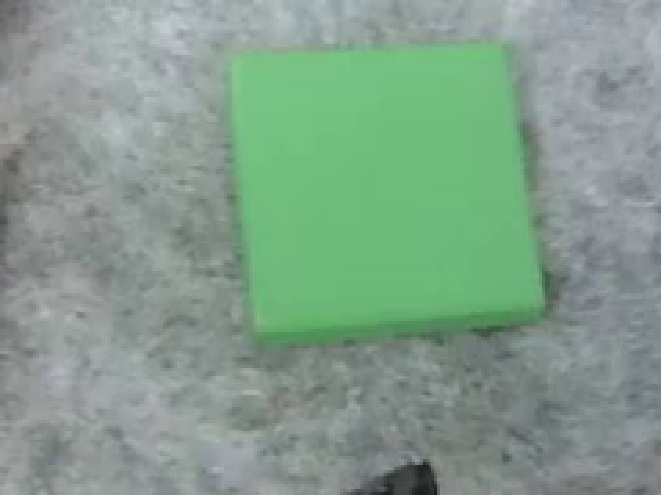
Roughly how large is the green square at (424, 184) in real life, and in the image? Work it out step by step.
True size: about 3.7 cm
Endpoints: (235, 200), (530, 176)
Size in pixels = sqrt((530 - 235)^2 + (200 - 176)^2) = 296 px
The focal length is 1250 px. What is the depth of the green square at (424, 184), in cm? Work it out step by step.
Distance from the camera = focal length * true size / size in pixels = 1250 * 3.7 / 296 = 15.6 cm
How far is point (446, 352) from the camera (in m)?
0.16
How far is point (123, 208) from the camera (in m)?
0.16
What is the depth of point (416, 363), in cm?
15.8
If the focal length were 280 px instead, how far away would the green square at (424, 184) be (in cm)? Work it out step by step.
Distance from the camera = focal length * true size / size in pixels = 280 * 3.7 / 296 = 3.5 cm
